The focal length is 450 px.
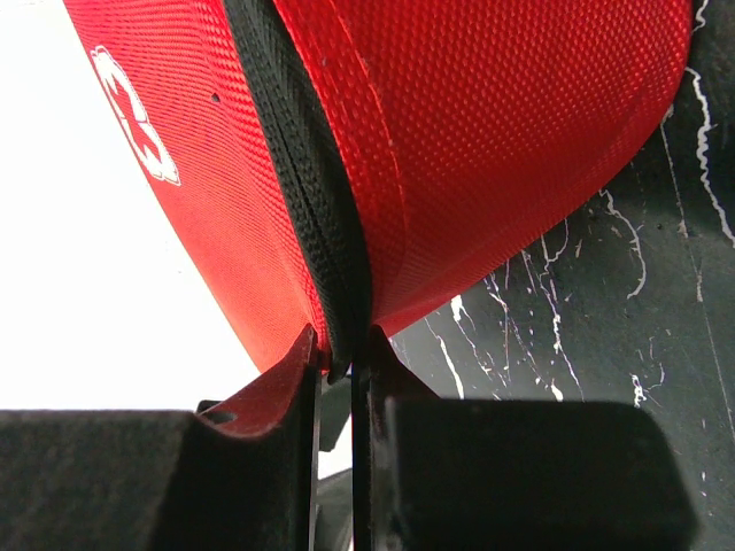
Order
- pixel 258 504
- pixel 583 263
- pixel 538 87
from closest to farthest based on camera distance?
pixel 258 504
pixel 538 87
pixel 583 263

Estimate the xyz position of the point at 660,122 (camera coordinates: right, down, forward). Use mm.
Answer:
(69, -37, 105)

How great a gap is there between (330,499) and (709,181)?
8.72 inches

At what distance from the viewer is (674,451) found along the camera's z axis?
0.150 m

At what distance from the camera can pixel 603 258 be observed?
5.50 inches

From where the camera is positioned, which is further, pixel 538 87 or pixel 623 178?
pixel 623 178

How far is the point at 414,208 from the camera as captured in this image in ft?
0.267

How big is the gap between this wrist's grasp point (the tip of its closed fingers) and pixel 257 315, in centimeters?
7.8

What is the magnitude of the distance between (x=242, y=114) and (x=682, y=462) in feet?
0.558

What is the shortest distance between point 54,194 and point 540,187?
58.8cm

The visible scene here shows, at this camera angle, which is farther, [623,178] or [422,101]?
[623,178]

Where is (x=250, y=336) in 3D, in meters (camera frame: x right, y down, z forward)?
(-0.062, 0.030, 0.238)

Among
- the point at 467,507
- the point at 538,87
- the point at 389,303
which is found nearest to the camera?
the point at 467,507

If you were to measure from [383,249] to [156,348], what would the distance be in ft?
1.855

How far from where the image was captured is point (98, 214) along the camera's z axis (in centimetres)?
53.5

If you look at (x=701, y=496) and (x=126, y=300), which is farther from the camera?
(x=126, y=300)

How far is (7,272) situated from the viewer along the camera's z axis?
20.02 inches

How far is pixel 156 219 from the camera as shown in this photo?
55.7 centimetres

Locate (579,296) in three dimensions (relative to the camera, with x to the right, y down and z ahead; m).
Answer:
(0.073, 0.006, 0.156)

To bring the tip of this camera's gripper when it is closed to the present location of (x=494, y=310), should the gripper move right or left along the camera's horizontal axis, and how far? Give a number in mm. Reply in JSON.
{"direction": "right", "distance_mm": 66}

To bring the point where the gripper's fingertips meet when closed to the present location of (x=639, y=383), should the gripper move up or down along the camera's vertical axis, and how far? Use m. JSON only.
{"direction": "down", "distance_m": 0.018}

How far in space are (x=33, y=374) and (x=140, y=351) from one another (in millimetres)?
116

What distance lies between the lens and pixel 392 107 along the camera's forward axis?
71 mm

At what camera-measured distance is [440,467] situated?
0.031m

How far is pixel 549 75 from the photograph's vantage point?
7.8cm

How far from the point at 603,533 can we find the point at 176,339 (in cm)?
61.3

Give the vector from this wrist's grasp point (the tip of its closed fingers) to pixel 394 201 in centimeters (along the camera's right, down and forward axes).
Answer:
(1.3, -3.0, -7.1)
